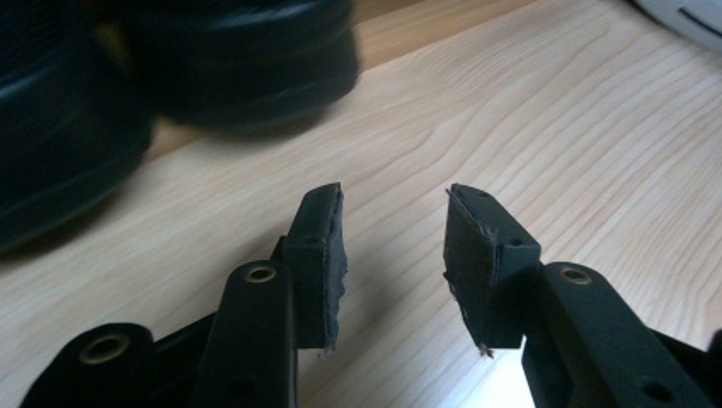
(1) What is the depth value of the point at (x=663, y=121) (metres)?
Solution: 0.188 metres.
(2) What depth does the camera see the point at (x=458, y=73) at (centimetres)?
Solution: 18.6 centimetres.
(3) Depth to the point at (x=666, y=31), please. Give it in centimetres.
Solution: Its depth is about 23.3 centimetres.
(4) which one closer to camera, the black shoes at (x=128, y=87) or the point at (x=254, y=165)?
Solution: The black shoes at (x=128, y=87) is closer.
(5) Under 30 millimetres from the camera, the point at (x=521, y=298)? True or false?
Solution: false
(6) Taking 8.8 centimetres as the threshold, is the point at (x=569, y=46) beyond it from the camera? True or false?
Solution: true
